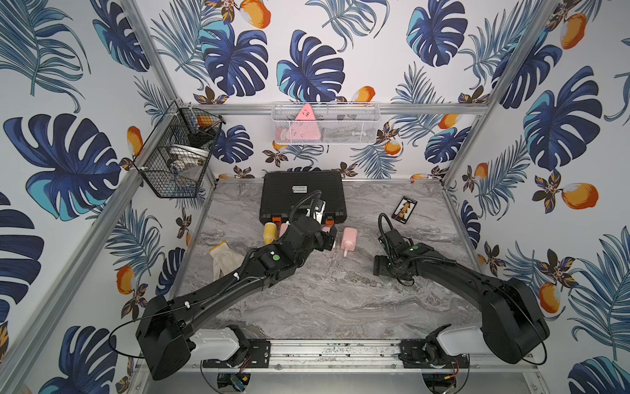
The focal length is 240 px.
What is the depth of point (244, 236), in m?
1.037
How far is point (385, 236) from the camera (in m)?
0.733
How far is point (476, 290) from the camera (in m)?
0.475
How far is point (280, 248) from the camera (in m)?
0.591
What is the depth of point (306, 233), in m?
0.547
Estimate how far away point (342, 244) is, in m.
0.959
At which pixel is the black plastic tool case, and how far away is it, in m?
(280, 190), 1.109 m
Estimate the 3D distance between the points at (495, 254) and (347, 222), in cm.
57.5
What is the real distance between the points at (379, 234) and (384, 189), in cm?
27.7
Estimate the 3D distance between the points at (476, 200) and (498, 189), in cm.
12.4
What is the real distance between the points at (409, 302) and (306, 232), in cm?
55.4
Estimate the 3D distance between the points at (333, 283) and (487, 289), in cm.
52.9
